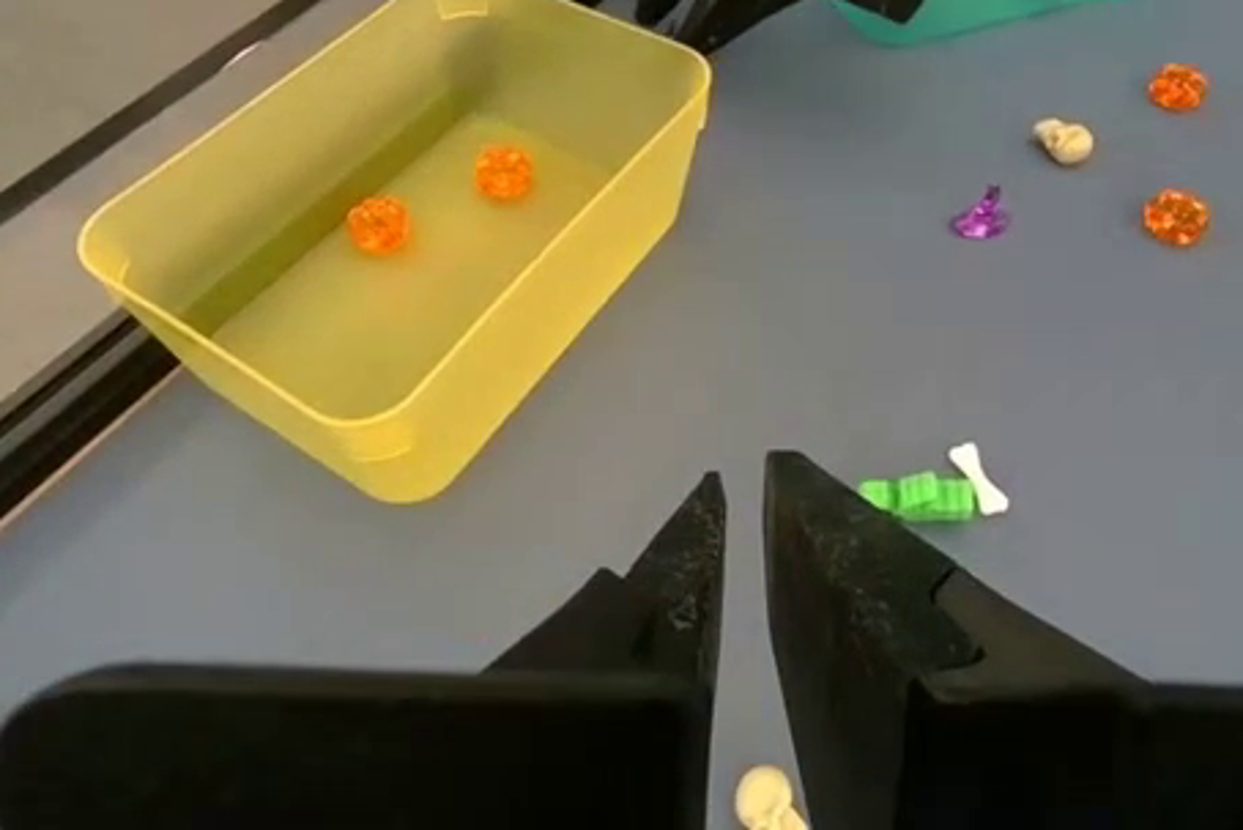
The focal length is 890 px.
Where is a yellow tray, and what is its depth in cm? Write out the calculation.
Location: (370, 351)
Opposite edges: (286, 77), (580, 328)
Apparent size = sqrt((580 - 286)^2 + (328 - 77)^2) = 387 px
Physical size: about 13.5 cm
Depth = focal length * physical size / apparent size = 890 * 13.5 / 387 = 31.0 cm
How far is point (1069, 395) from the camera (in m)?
0.31
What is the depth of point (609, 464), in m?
0.30
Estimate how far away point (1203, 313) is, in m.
0.33
